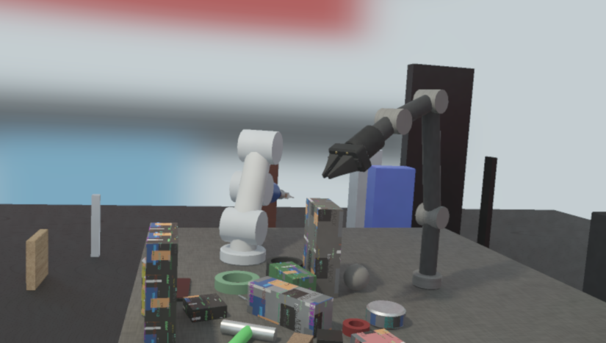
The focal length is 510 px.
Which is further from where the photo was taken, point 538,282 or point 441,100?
point 538,282

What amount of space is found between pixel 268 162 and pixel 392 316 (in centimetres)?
65.8

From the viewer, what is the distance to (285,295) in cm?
105.7

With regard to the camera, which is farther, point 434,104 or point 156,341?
point 434,104

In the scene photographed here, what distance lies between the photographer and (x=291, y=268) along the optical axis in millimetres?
1251

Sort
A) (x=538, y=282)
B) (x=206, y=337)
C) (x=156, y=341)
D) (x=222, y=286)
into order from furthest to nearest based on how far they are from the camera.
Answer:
(x=538, y=282), (x=222, y=286), (x=206, y=337), (x=156, y=341)

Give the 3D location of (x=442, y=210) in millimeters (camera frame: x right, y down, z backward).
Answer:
(364, 101, -1332)

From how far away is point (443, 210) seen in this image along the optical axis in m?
1.334

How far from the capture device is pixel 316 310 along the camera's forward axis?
1.015m

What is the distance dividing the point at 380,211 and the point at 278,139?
3.404 feet

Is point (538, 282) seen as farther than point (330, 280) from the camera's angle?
Yes

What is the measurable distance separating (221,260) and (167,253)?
624 mm

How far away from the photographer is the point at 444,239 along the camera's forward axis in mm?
1940

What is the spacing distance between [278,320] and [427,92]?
25.91 inches

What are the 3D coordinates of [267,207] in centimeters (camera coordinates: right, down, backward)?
(-16.9, 16.9, -240.7)

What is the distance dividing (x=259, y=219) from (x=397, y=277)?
0.423 m

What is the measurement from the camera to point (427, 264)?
53.28 inches

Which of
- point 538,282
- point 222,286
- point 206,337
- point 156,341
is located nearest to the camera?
point 156,341

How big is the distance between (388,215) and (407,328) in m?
1.406

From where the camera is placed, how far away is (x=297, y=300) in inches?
40.83

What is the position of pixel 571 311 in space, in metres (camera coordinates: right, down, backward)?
(0.652, 0.341, -1.243)

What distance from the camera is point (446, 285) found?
4.571 feet

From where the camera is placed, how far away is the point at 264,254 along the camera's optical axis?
1515 mm
